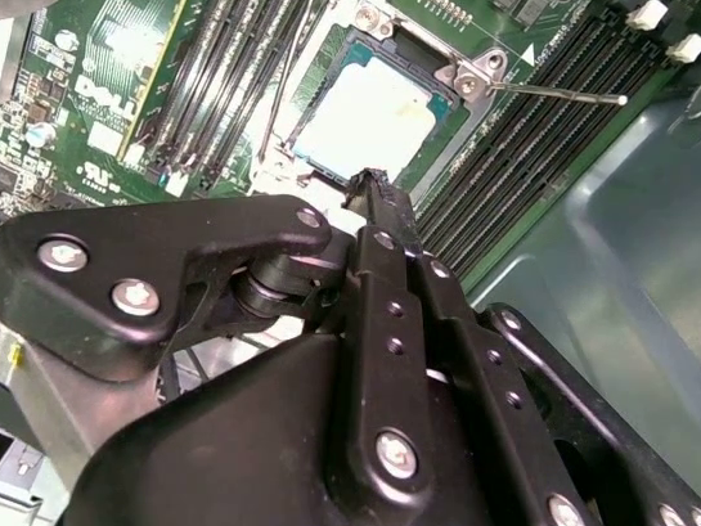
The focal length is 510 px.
I'm trying to tell which is farther from the camera, pixel (489, 468) or pixel (677, 171). pixel (677, 171)
Depth estimate for pixel (278, 95), please. around 20.5 centimeters
Answer this for the image: pixel (378, 158) closer to the camera than pixel (161, 242)? no
Range to pixel (638, 134)? around 21.0 centimeters
